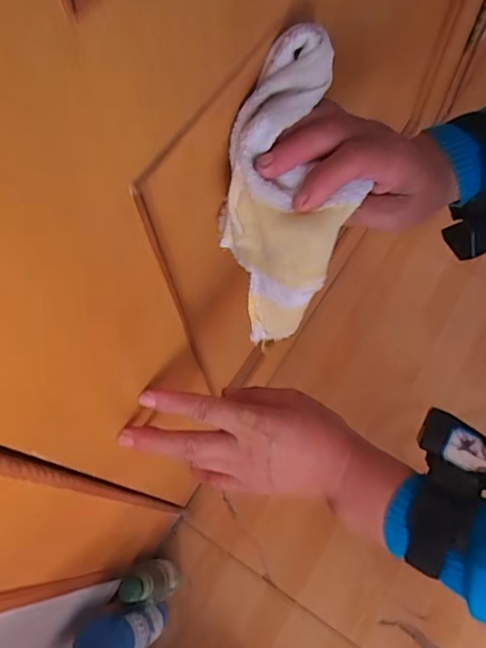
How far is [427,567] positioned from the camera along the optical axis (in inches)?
13.49

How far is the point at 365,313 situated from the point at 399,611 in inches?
17.36

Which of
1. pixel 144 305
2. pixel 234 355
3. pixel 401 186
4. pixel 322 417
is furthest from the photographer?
pixel 234 355

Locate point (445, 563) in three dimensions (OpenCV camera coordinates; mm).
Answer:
(126, 149, 330)

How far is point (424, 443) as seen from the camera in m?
0.364

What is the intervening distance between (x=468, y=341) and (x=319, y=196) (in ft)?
2.199

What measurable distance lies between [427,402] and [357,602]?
31.0 cm

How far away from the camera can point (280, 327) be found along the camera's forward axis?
14.68 inches

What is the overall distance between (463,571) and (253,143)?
0.285 m

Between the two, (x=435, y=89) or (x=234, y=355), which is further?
(x=435, y=89)

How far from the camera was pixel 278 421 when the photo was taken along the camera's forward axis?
37.2cm

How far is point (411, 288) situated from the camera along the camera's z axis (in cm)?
89.6

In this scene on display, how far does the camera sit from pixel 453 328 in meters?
0.885

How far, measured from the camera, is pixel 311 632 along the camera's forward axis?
0.732 m

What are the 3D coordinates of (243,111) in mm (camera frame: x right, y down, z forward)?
(0, -124, 303)

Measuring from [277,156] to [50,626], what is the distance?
478 millimetres

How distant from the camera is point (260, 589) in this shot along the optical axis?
74.8 cm

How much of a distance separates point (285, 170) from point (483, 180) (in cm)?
16.9

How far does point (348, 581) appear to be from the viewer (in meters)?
0.760

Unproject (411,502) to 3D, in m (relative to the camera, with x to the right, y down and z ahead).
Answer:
(0.108, 0.114, 0.339)

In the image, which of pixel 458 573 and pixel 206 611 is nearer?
pixel 458 573

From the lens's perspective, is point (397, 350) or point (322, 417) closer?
point (322, 417)

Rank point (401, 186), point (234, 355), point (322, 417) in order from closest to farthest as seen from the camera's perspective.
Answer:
point (401, 186), point (322, 417), point (234, 355)
